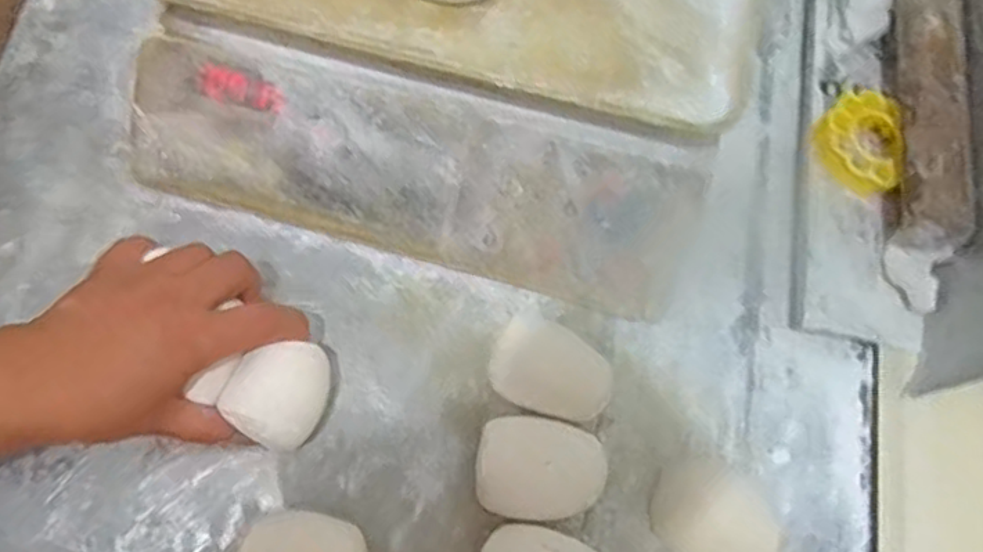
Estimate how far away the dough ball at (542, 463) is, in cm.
42.5
